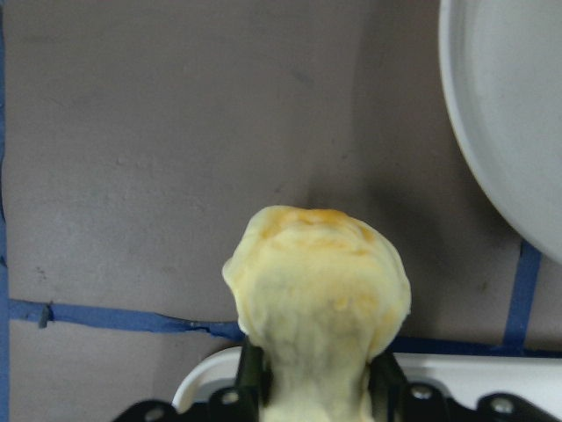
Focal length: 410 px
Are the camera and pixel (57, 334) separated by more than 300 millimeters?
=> no
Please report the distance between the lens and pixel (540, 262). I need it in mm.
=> 181 millimeters
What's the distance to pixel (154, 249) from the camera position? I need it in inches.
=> 7.2 inches
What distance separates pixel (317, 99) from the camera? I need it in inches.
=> 6.8 inches
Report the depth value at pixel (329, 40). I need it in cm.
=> 16.9 centimeters
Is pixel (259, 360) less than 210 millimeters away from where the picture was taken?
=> yes
